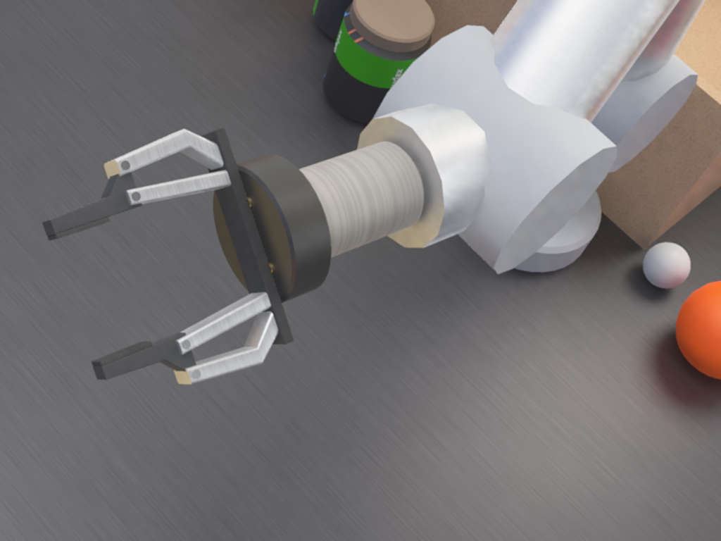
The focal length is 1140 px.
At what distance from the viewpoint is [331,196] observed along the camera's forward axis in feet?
1.869

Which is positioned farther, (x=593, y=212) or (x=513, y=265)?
(x=593, y=212)

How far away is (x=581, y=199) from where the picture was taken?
0.669m

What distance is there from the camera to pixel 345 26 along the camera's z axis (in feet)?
3.150

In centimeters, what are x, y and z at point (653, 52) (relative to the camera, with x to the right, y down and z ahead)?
(20.4, -15.1, 79.1)

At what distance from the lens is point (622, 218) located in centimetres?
102.1

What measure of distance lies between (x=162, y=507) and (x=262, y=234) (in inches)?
11.21

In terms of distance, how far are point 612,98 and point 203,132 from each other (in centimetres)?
34.7

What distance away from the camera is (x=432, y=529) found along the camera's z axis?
808 mm

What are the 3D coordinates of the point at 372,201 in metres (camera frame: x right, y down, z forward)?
(0.006, -0.035, 0.582)

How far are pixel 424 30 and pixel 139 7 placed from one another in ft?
0.881

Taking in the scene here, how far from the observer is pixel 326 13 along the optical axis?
3.451ft

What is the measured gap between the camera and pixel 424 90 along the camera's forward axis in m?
0.624

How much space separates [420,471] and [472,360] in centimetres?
11.2

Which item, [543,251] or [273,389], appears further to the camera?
[543,251]

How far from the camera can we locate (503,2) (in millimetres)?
999

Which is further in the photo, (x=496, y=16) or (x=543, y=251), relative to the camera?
(x=496, y=16)
